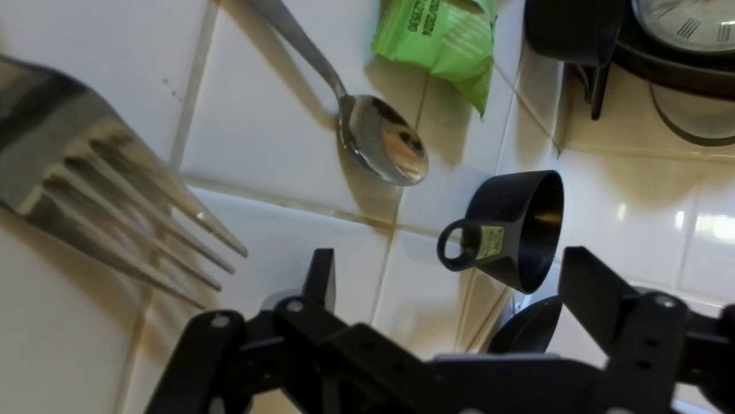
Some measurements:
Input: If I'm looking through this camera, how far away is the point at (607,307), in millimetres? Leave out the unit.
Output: 130
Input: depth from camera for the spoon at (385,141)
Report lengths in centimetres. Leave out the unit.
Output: 16.4
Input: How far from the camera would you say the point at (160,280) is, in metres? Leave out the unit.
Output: 0.107
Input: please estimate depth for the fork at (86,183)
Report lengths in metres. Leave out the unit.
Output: 0.093
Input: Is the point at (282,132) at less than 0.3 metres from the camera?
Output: yes
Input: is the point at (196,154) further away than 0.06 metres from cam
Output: yes
